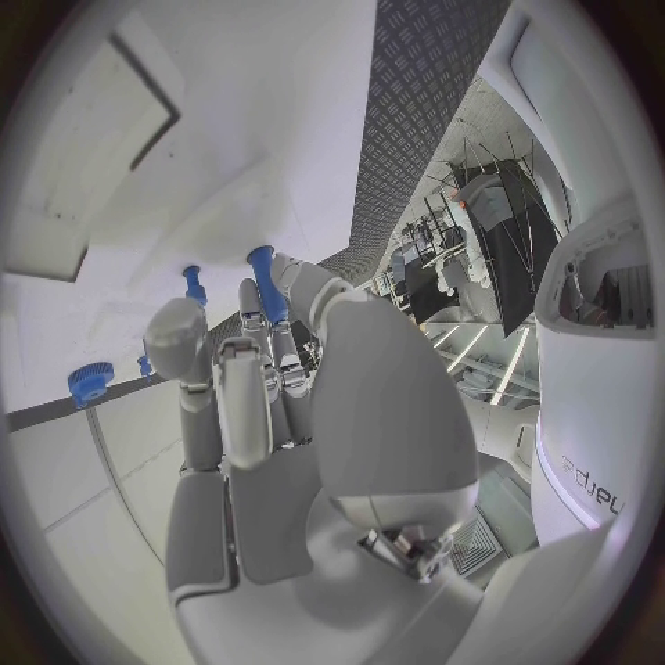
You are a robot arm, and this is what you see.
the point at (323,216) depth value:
5.6in
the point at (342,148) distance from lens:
3.3in
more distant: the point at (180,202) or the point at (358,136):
the point at (358,136)
